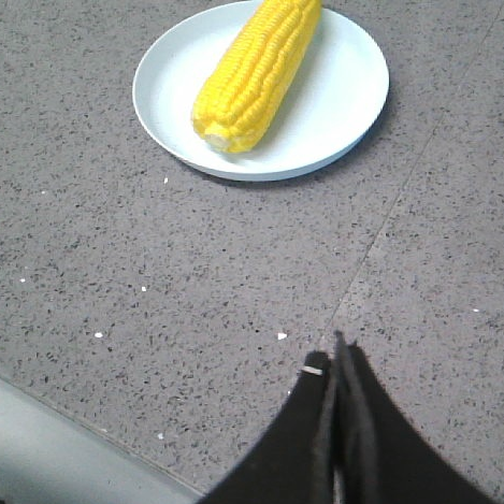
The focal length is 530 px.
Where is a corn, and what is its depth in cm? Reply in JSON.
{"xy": [236, 104], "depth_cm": 33.7}
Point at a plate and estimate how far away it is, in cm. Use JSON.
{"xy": [334, 101], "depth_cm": 40.0}
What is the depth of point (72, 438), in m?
0.270
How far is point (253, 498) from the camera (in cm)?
6.4
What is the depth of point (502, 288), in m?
0.317
